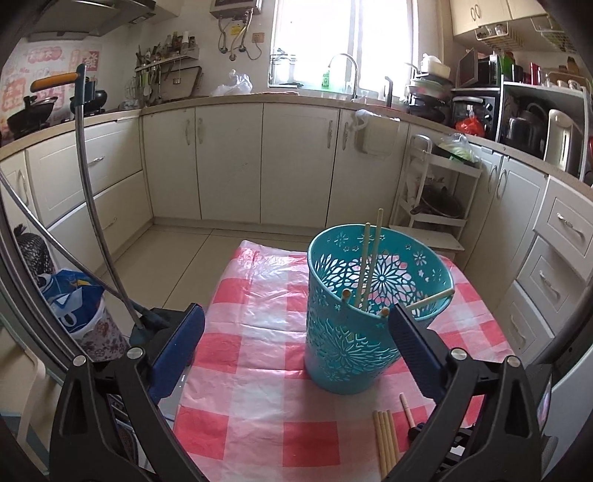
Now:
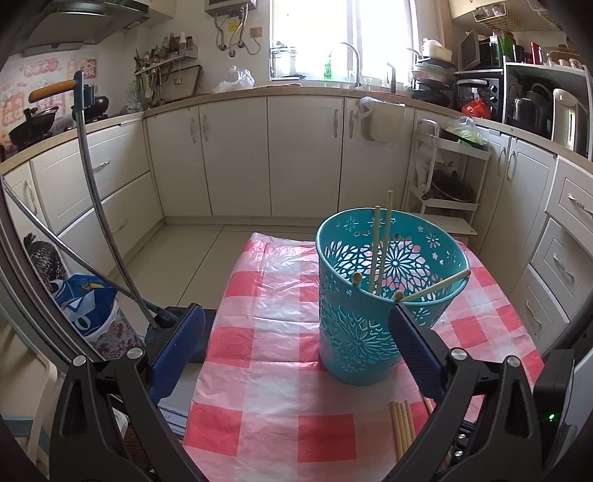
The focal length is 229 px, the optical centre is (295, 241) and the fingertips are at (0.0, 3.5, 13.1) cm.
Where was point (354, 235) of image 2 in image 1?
[344, 250]
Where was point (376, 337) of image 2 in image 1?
[362, 350]
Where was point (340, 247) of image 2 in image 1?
[329, 261]
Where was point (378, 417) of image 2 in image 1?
[361, 426]
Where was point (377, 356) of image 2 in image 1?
[362, 367]
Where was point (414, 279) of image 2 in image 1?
[399, 294]
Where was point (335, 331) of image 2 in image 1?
[322, 342]
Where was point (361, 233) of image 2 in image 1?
[350, 248]
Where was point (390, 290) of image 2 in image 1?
[376, 304]
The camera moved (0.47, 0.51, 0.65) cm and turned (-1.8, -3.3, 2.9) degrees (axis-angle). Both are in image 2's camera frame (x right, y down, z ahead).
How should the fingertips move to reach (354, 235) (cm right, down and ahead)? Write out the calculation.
In image 1: (344, 250)
Lens distortion: small
Corrected for the turn = (344, 250) rotated by (1.8, 3.3, -2.9) degrees = (358, 240)
Parallax in y = 240 - 235 = 5 px, too small to triangulate
Depth by eye ≈ 23.0 cm
Right of the camera ≈ 6.2 cm
Down from the camera ≈ -0.6 cm
Offset = (right, down, depth) - fingertips = (6.2, -0.6, 23.0) - (0.0, 3.5, 13.1) = (6.2, -4.1, 9.9) cm
Between the fingers? no
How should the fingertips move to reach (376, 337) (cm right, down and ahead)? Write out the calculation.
In image 1: (362, 350)
Lens distortion: too large to triangulate
Depth by eye ≈ 14.7 cm
Right of the camera ≈ 5.9 cm
Down from the camera ≈ 7.0 cm
Offset = (right, down, depth) - fingertips = (5.9, 7.0, 14.7) - (0.0, 3.5, 13.1) = (5.9, 3.5, 1.6) cm
Between the fingers? no
